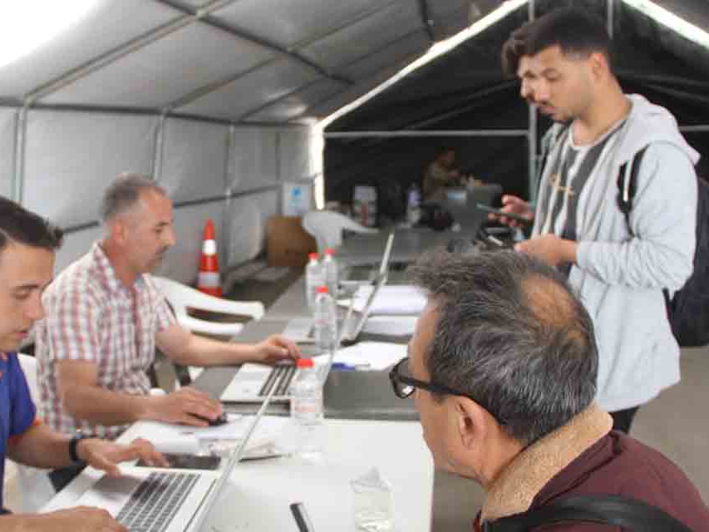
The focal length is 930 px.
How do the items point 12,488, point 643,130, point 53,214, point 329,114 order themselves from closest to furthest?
1. point 643,130
2. point 12,488
3. point 53,214
4. point 329,114

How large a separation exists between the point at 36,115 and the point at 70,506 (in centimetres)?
280

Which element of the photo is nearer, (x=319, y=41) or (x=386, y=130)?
(x=319, y=41)

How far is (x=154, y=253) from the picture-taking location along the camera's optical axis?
2.79 meters

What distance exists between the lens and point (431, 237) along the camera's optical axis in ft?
22.8

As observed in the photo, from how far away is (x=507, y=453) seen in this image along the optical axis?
1.20 m

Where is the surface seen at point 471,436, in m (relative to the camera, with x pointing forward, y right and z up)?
(1.20, 0.15, -0.22)

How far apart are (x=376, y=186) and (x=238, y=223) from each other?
143cm

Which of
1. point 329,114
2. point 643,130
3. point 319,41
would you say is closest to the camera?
point 643,130

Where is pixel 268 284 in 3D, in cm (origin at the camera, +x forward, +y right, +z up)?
(824, -77, -17)

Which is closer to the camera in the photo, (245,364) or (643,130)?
(643,130)

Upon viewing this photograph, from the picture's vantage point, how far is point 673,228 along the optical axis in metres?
2.23

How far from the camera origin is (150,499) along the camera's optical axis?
1.79m

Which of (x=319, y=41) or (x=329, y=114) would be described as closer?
(x=319, y=41)

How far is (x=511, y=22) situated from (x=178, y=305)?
7.83 m

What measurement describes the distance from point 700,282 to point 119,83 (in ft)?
10.4

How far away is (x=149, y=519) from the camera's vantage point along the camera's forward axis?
5.59 feet

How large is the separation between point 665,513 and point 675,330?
4.60 feet

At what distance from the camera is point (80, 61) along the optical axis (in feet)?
12.8

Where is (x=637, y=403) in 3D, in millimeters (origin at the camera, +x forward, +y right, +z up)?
(2304, 683, -333)

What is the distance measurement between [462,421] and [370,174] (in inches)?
440

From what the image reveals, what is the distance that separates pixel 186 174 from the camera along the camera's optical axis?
6816 millimetres

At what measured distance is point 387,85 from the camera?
39.1 feet
